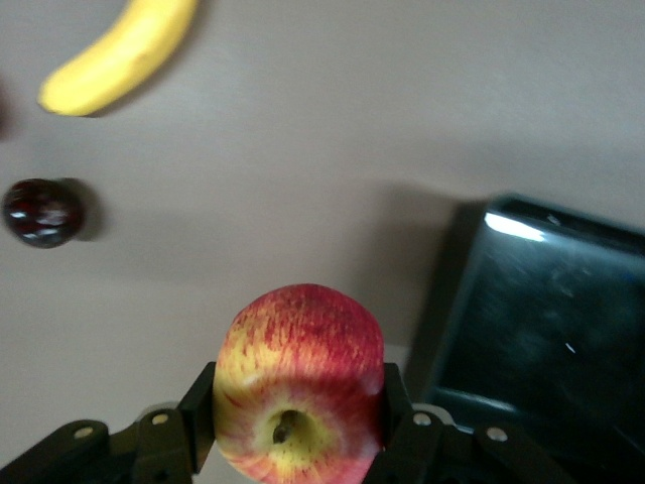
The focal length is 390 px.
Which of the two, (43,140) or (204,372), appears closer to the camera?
(204,372)

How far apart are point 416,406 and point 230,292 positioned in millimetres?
303

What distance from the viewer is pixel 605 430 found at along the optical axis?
1.436 feet

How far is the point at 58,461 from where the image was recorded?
93 millimetres

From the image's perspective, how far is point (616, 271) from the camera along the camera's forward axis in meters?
0.39

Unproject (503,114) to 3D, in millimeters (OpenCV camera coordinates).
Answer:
(157, -117, 343)

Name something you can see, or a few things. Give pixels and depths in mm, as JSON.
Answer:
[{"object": "small dark maroon fruit", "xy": [40, 213], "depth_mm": 327}, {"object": "yellow banana", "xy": [121, 55], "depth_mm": 297}, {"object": "black box", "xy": [544, 333], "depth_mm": 408}]

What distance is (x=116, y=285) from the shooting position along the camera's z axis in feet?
1.31

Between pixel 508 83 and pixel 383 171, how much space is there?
0.13 m

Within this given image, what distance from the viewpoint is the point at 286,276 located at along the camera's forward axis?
0.39 meters

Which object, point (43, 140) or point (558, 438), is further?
point (558, 438)

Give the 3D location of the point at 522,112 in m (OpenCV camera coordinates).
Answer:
(0.174, -0.118, 0.342)

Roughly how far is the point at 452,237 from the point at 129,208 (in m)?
0.31

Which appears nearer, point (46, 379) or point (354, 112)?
point (354, 112)

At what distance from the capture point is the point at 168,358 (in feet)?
1.40

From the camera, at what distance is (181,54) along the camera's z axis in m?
0.33

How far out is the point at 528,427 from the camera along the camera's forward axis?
436 mm

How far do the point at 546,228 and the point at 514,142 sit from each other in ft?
0.29
